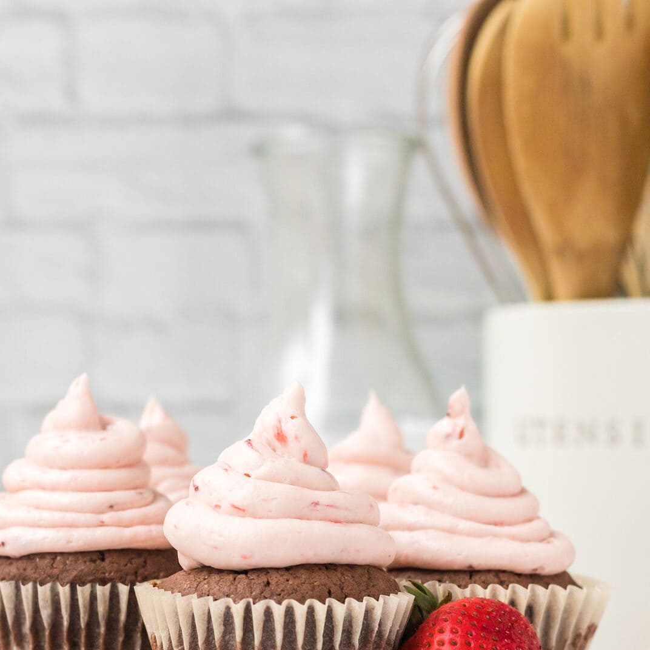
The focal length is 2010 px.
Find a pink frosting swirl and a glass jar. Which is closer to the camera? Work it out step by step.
Pink frosting swirl: at (276, 504), depth ≈ 51.0 cm
Glass jar: at (338, 282), depth ≈ 76.5 cm
Comparison: 51.0 < 76.5
Closer to the camera: pink frosting swirl
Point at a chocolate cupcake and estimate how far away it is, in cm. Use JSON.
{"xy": [274, 596], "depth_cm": 50.7}
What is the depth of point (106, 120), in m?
0.837
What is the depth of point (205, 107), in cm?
83.5
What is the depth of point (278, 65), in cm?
83.0
